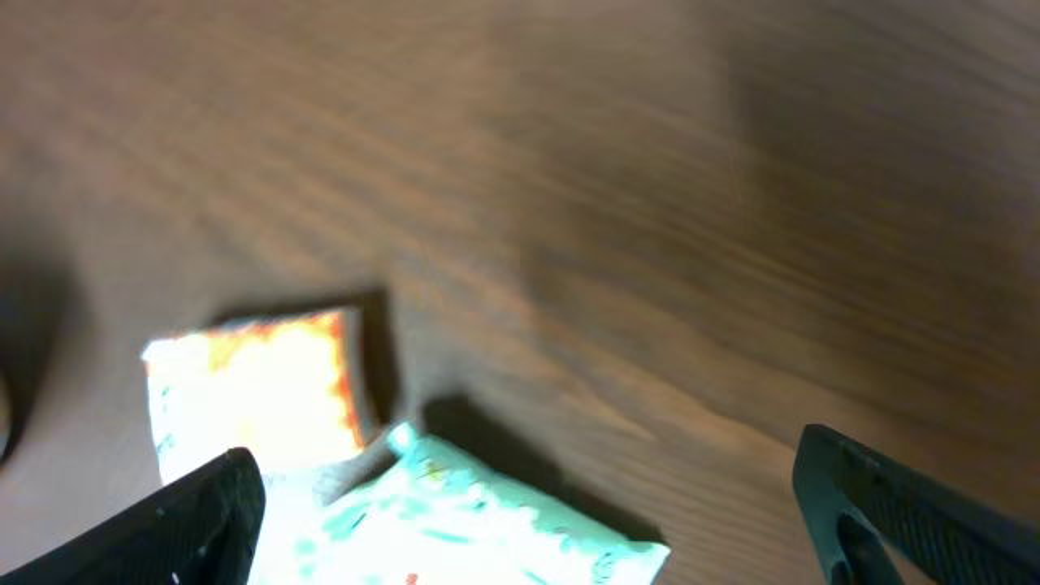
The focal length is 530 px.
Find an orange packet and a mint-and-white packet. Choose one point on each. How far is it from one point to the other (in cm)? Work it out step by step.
Orange packet: at (260, 382), depth ≈ 18.2 cm
Mint-and-white packet: at (486, 520), depth ≈ 18.6 cm
Gap across the image ≈ 9.2 cm
Depth gap = 18.6 - 18.2 = 0.4 cm
Straight-line distance = √(gap across the image² + depth gap²) = √(9.2² + 0.4²) = 9.2 cm
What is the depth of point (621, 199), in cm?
22.0
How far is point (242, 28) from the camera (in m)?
0.221
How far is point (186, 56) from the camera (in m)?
0.220
